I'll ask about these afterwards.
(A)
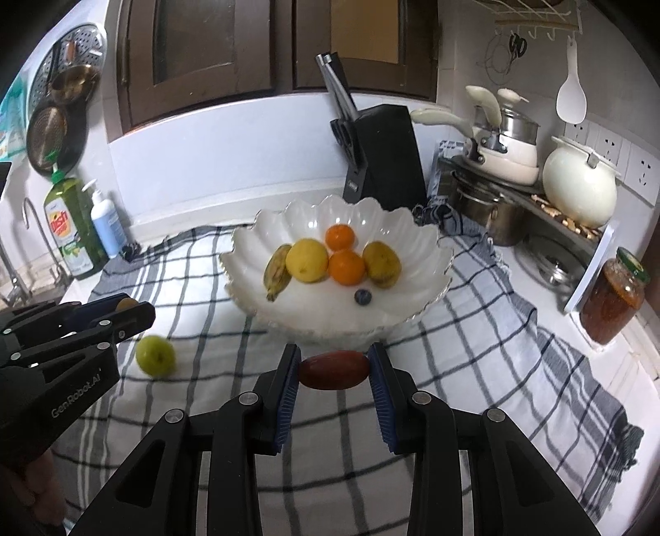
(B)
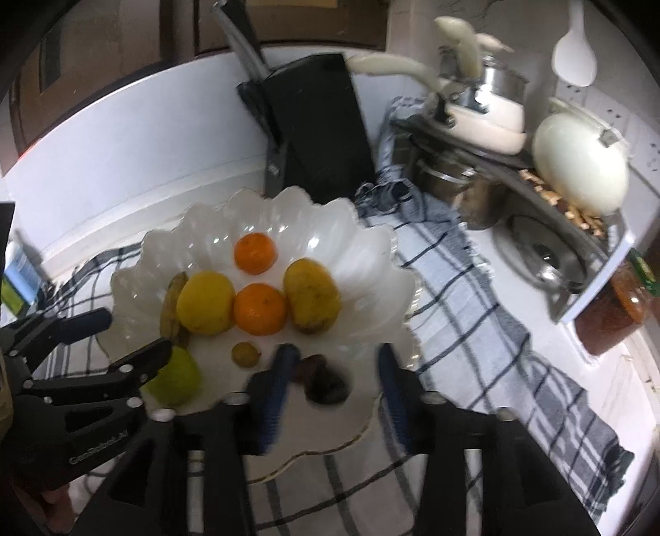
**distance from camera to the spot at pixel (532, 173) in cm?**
24.8 centimeters.

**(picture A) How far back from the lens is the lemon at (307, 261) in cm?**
31.0 centimeters.

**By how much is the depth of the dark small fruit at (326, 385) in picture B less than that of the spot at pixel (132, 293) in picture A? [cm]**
14.6 centimeters.

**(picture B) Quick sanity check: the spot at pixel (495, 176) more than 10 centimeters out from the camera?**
Yes.

